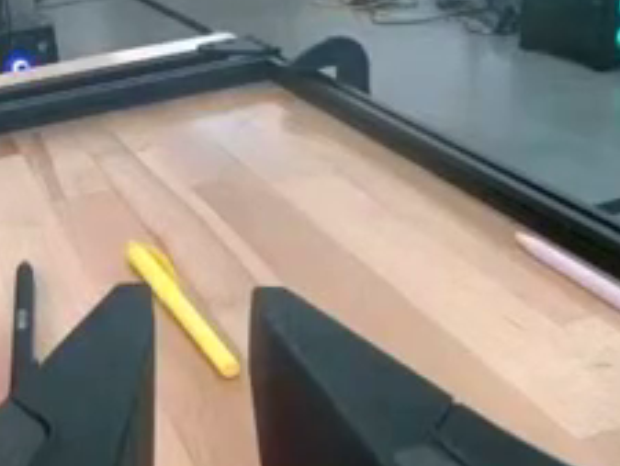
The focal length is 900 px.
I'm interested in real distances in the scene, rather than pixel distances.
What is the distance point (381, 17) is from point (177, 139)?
12.069 feet

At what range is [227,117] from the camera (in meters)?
0.746

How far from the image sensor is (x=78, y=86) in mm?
789

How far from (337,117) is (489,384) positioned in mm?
361

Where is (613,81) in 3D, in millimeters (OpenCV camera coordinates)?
(1054, -548, 3436)

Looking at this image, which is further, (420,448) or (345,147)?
(345,147)

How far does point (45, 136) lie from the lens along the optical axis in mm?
721

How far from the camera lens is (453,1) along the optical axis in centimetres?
421.1

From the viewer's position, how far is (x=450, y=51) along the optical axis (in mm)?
3853

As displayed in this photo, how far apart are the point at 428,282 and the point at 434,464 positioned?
429 mm

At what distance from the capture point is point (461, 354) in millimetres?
435

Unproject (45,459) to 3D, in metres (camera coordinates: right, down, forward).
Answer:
(-0.019, 0.016, 0.063)

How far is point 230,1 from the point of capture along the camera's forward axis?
13.268ft

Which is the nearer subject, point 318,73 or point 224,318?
point 224,318

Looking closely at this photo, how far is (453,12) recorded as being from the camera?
424.0 cm

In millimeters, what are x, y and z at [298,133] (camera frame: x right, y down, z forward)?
(-11, -78, 704)

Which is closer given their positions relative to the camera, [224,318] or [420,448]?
[420,448]

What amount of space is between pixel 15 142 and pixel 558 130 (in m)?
2.522

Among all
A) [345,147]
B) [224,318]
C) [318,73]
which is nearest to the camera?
[224,318]

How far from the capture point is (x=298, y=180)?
62.5 cm

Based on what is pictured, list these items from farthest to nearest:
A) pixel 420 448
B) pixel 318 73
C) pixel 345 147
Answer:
pixel 318 73, pixel 345 147, pixel 420 448

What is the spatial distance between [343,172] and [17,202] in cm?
22.7

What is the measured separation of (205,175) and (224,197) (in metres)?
0.043
